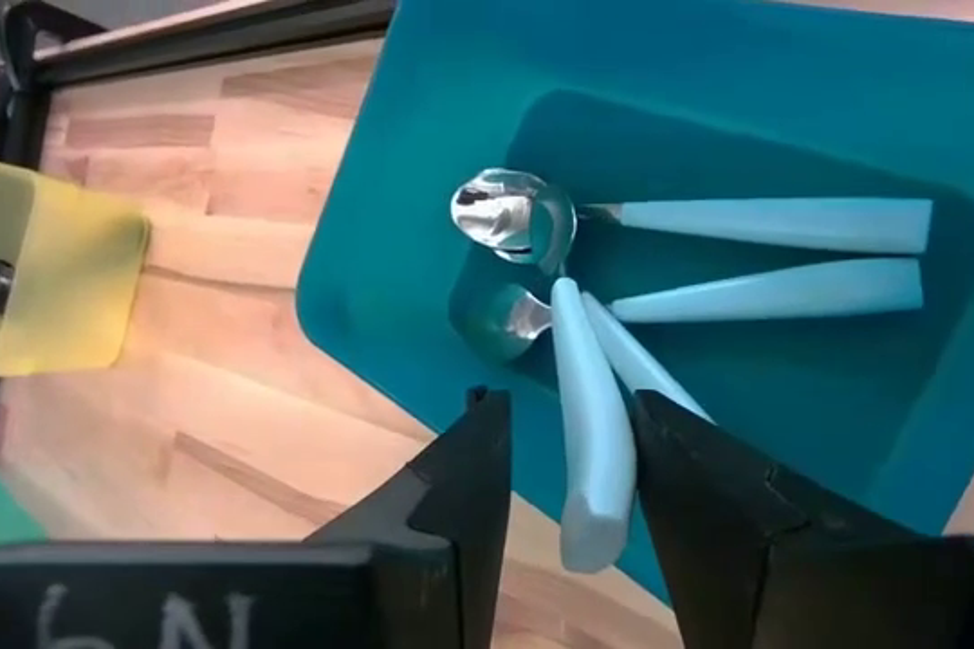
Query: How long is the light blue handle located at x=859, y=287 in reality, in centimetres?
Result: 8.8 centimetres
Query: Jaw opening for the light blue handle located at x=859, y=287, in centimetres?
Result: 1.3 centimetres
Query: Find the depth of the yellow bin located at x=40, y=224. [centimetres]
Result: 34.0 centimetres
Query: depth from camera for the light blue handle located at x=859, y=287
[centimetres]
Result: 15.9 centimetres
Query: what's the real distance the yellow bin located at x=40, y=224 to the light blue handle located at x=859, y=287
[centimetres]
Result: 41.9 centimetres
